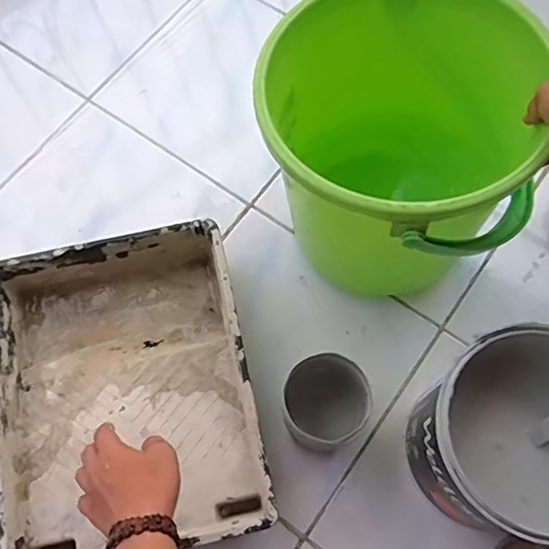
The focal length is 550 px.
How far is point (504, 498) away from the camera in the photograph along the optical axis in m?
0.508

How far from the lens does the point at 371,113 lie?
69.9cm

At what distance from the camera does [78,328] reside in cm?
68.0

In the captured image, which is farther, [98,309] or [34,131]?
[34,131]

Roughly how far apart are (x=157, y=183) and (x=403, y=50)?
14.40 inches

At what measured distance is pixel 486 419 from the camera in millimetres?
541

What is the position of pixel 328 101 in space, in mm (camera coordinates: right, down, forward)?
(67, -215, 711)

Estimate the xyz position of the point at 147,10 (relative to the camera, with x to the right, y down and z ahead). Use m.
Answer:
(-0.323, -0.671, 1.458)

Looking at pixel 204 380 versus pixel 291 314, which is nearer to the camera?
pixel 204 380

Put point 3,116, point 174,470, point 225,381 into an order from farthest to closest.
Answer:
1. point 3,116
2. point 225,381
3. point 174,470

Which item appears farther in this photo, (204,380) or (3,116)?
(3,116)

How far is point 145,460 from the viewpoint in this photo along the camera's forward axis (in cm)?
44.9

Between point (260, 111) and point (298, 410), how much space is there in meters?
0.327

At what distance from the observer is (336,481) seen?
2.026 ft

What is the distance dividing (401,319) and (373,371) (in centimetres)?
8.1

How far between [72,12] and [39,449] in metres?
1.123

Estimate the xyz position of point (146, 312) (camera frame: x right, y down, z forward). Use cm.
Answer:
(-16.2, 4.9, 69.8)

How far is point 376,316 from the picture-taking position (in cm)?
70.6

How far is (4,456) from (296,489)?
12.42 inches

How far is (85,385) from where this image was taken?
0.632m

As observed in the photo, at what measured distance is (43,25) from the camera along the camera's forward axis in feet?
4.322

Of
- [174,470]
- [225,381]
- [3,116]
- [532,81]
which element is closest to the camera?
[174,470]

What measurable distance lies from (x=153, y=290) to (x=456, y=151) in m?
0.410
